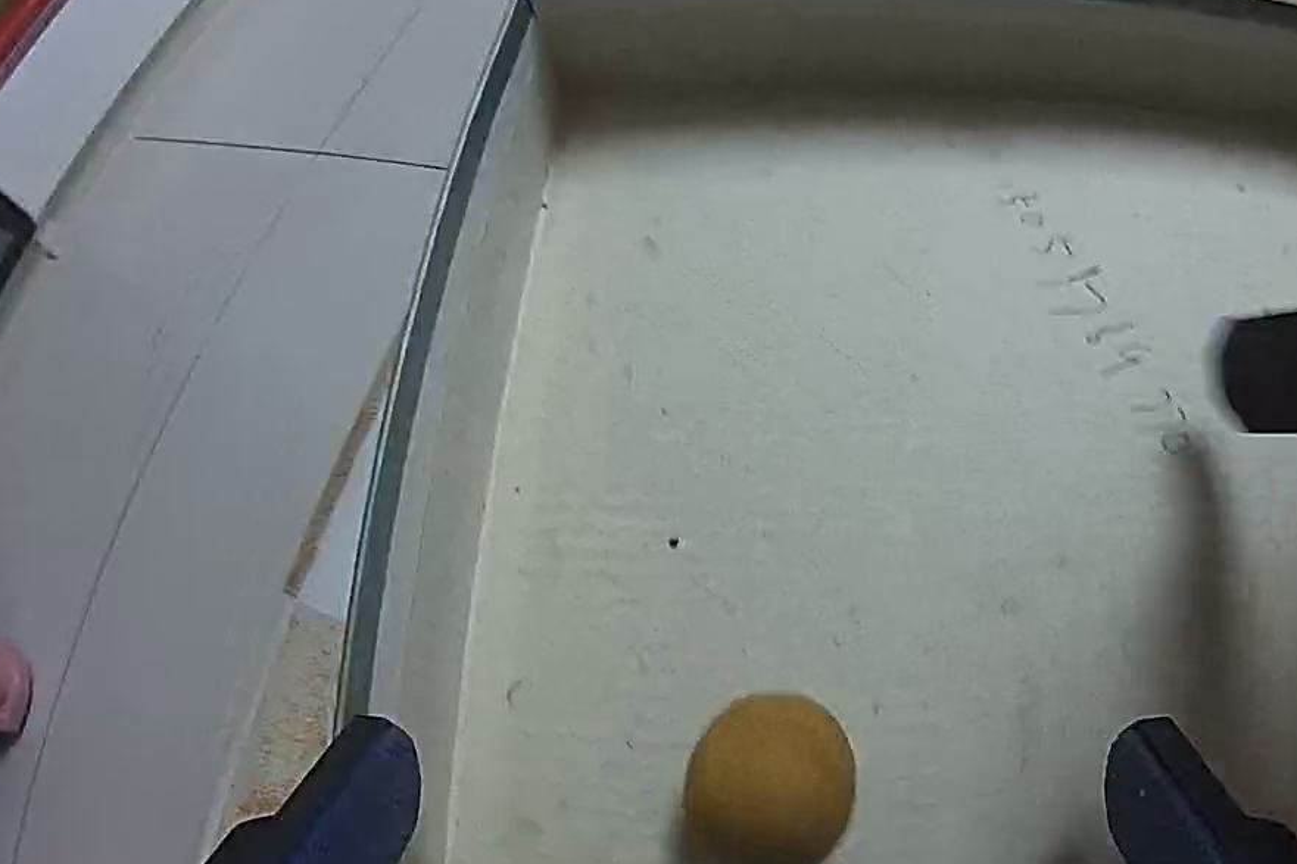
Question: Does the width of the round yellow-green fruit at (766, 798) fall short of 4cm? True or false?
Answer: True.

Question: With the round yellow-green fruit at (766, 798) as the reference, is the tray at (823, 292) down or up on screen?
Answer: Up.

